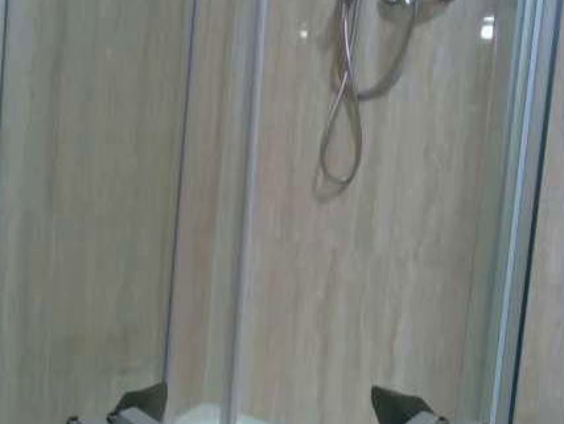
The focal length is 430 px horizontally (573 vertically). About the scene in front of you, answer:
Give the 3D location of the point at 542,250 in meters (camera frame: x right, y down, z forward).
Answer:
(0.661, 0.075, 1.148)

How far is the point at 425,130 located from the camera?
1.176m

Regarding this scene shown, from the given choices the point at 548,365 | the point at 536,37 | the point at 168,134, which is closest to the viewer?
the point at 168,134

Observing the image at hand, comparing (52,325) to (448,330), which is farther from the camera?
(448,330)

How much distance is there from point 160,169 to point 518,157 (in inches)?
25.00

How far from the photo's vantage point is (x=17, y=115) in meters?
0.656

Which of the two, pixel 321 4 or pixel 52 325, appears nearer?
pixel 52 325

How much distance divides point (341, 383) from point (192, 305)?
2.623 feet

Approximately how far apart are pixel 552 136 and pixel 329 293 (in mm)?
647

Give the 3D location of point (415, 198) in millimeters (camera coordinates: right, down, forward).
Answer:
(368, -26, 1235)

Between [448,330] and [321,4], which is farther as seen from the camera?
[321,4]

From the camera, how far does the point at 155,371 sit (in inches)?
22.16

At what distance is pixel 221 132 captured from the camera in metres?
0.564

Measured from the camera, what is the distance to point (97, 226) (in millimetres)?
603

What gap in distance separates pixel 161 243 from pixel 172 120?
124 mm

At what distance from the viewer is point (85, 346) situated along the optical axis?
0.599 metres

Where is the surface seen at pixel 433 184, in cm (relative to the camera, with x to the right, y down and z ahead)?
(40.5, -5.4, 119.9)

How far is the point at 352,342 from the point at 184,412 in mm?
774

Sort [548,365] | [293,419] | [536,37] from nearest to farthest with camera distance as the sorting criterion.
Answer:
1. [536,37]
2. [548,365]
3. [293,419]

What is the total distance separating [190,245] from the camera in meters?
0.563

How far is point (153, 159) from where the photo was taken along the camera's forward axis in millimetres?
582

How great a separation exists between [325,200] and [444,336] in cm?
43.6

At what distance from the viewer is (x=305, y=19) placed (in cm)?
139.5
